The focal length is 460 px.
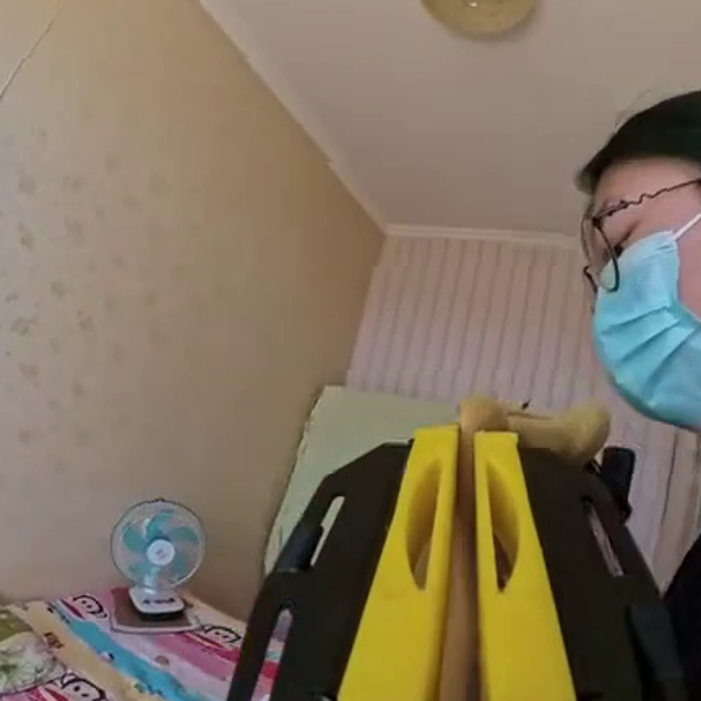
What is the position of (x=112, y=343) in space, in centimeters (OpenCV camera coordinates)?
(-97.6, -6.1, 180.1)

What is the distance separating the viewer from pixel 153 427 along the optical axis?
1.974 meters

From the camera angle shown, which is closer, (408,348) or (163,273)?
(163,273)

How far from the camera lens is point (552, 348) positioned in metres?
2.639

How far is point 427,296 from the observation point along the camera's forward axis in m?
3.122

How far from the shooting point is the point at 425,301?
3.114 m

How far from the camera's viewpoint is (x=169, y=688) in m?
1.142

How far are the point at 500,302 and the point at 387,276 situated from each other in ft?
2.830

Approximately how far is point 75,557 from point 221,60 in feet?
7.471

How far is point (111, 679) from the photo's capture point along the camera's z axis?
3.678ft

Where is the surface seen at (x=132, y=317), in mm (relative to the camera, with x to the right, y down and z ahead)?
(-919, -163, 1870)

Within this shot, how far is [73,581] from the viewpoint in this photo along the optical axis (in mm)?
1588

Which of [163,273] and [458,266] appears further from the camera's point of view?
[458,266]

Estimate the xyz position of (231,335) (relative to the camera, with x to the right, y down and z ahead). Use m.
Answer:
(-0.608, -0.088, 2.349)

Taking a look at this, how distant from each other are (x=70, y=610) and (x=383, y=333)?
2437mm

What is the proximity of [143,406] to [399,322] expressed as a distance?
1785 millimetres

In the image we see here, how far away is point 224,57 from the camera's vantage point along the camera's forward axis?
2067 mm

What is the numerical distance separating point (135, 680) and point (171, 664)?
0.549 ft

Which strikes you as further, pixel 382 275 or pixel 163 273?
pixel 382 275

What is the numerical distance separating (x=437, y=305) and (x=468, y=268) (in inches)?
13.26

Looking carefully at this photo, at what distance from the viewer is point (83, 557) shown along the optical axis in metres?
1.642
